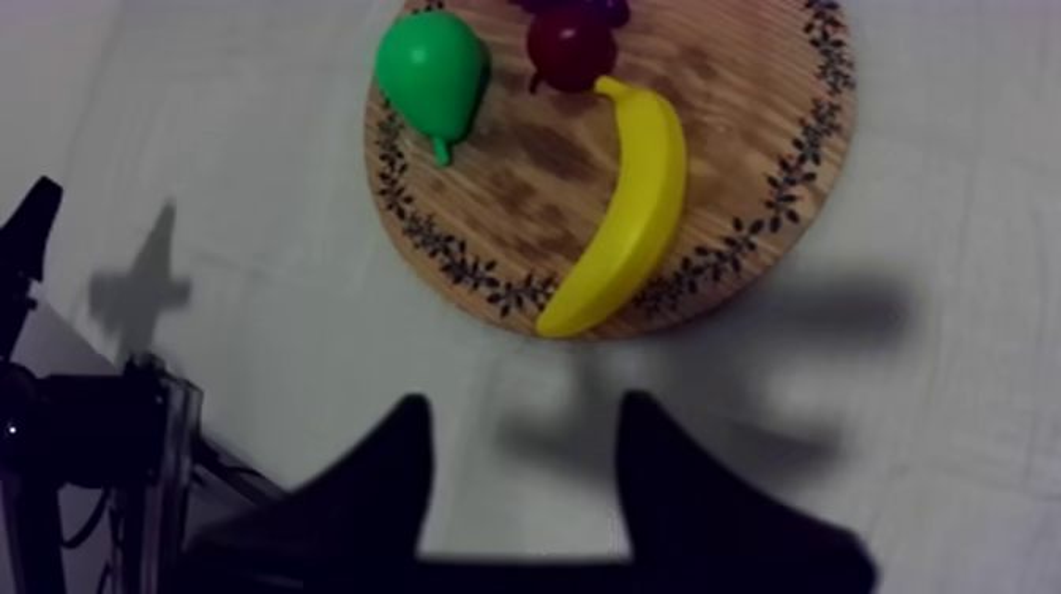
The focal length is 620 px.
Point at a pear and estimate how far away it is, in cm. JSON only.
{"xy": [431, 73], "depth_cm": 32.9}
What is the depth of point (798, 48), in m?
0.291
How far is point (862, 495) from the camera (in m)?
0.267
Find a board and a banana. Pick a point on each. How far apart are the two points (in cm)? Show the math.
Board: at (760, 112), depth ≈ 29.9 cm
Banana: at (624, 206), depth ≈ 28.4 cm
Difference across the image ≈ 9.4 cm
Depth difference = 29.9 - 28.4 = 1.5 cm
Distance = √(difference across the image² + depth difference²) = √(9.4² + 1.5²) = 9.5 cm
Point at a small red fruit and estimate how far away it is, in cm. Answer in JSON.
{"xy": [569, 49], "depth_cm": 31.0}
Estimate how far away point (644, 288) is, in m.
0.308
